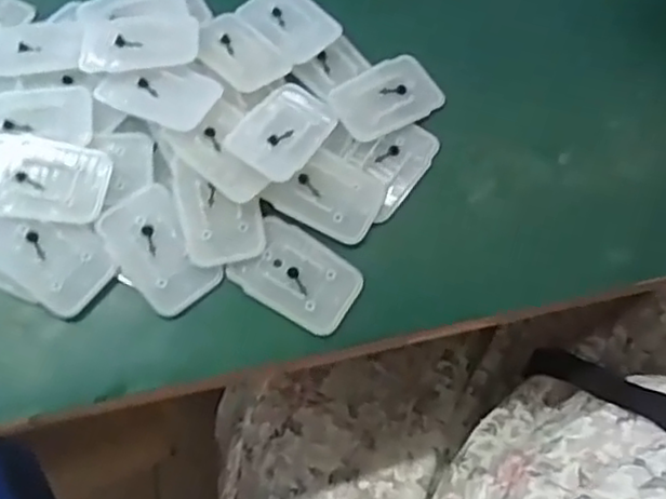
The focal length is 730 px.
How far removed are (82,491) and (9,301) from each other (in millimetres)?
612

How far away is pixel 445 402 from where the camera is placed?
510mm

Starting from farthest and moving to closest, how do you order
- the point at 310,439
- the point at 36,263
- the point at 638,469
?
the point at 310,439 > the point at 36,263 > the point at 638,469

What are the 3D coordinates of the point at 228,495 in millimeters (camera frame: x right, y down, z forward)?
(-72, 167, 539)

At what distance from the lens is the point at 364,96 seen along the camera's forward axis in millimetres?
445

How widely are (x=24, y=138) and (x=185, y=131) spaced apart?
0.296 feet

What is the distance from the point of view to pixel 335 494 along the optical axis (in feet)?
1.599

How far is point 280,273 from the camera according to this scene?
409 millimetres

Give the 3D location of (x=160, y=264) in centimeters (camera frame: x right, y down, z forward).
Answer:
(-9.4, 0.6, 40.4)

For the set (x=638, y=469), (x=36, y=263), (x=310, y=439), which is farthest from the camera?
(x=310, y=439)

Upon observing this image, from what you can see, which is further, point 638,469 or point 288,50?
point 288,50

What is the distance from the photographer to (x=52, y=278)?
1.307ft

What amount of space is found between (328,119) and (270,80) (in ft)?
0.143

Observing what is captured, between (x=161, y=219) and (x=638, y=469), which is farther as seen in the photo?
(x=161, y=219)

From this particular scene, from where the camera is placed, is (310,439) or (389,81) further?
(310,439)

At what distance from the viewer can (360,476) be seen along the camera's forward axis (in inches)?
19.22

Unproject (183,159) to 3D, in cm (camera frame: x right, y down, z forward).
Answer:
(-8.4, -5.2, 41.0)

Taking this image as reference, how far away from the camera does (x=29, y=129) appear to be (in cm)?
41.6

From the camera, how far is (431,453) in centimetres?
49.1

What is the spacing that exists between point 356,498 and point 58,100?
11.97 inches

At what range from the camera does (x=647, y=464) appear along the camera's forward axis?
0.305 m

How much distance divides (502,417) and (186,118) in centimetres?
26.2

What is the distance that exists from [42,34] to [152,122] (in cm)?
10.4
